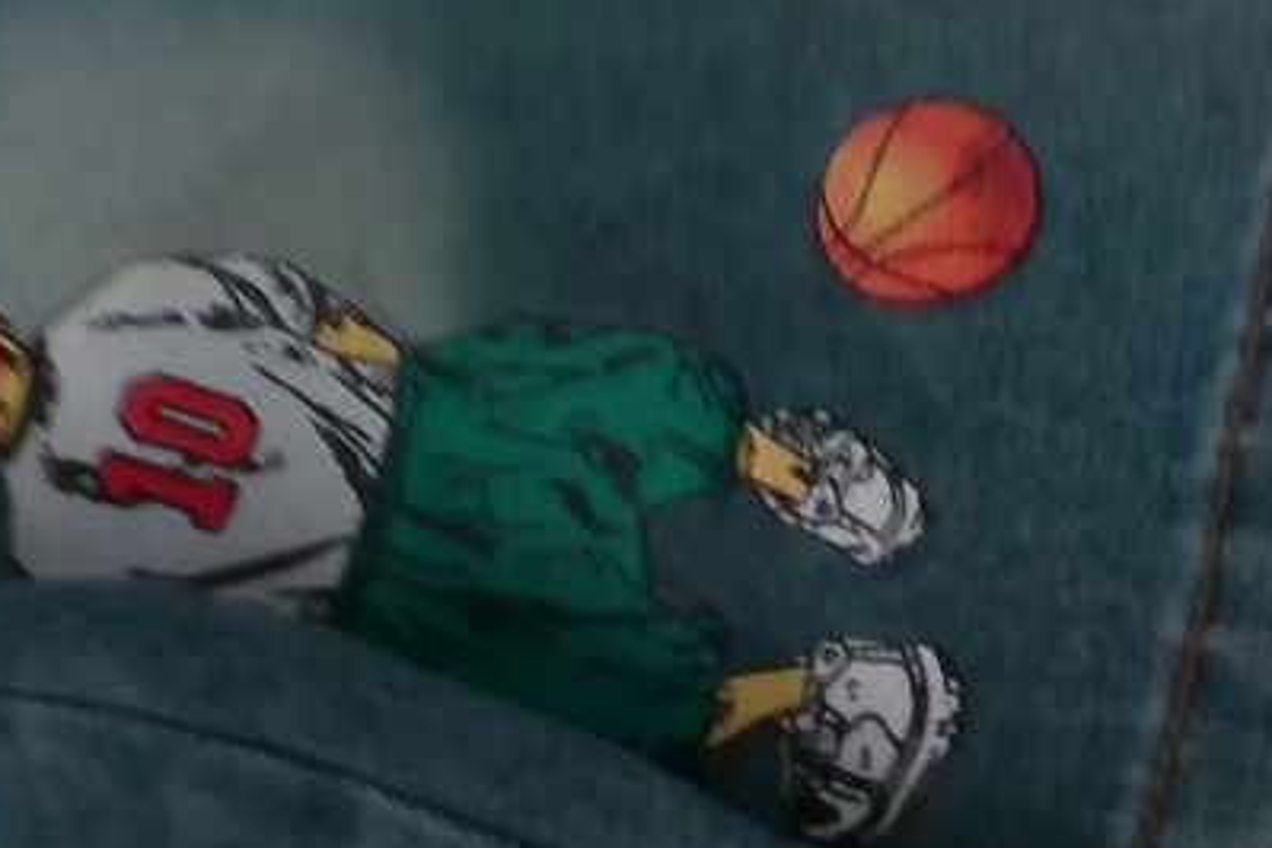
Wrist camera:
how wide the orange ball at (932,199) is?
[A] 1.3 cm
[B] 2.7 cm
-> [B]
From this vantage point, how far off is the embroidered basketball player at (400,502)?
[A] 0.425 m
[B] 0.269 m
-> [B]
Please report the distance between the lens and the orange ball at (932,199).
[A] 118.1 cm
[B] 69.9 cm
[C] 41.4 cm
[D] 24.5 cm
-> [D]
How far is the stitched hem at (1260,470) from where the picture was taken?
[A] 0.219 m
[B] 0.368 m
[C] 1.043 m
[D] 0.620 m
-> [A]
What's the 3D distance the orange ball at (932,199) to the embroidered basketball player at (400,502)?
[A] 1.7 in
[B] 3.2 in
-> [B]
